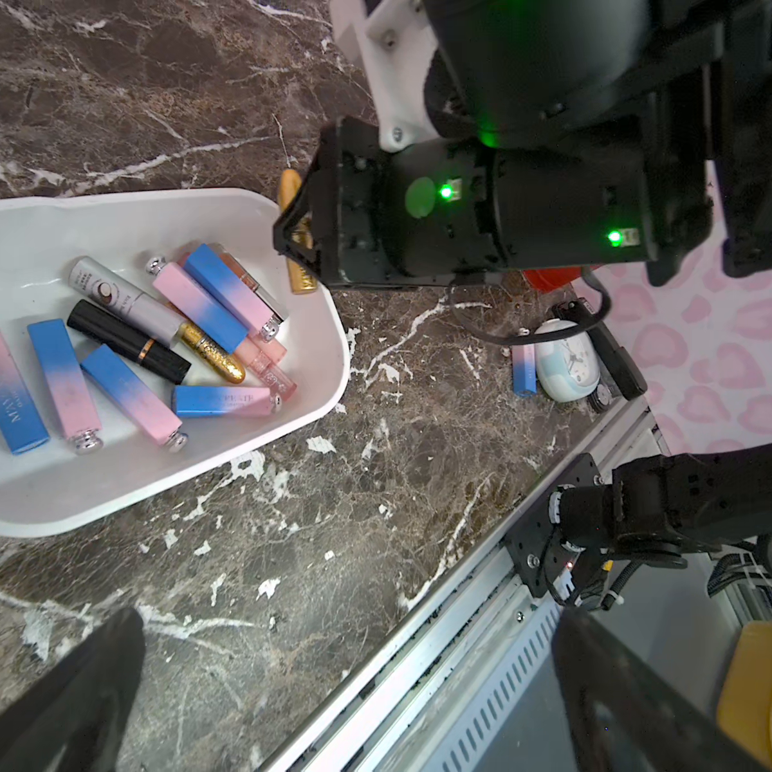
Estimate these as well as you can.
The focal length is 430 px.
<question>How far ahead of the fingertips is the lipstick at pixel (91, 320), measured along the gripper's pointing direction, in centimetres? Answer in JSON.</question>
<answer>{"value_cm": 21}</answer>
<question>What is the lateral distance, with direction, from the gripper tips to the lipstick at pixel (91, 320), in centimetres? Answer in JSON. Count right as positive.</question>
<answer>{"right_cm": -17}</answer>
